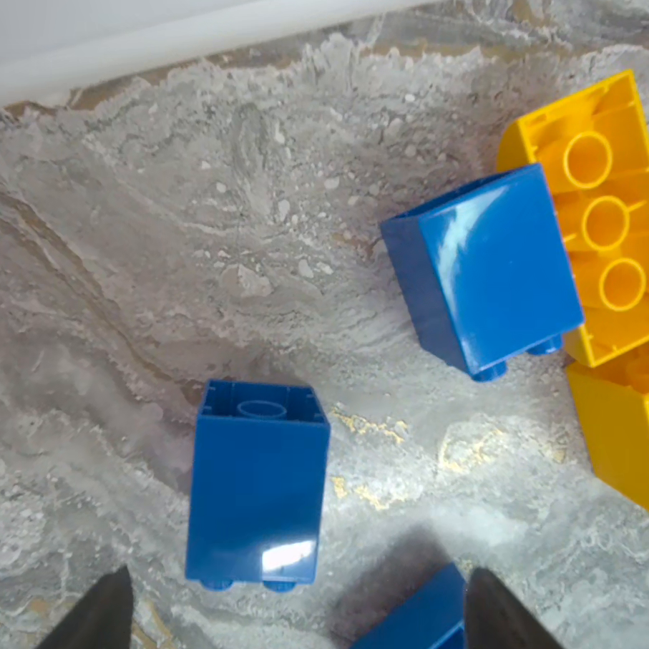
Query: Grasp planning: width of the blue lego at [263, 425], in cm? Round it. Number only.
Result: 3
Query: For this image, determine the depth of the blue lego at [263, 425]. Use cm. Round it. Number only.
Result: 11
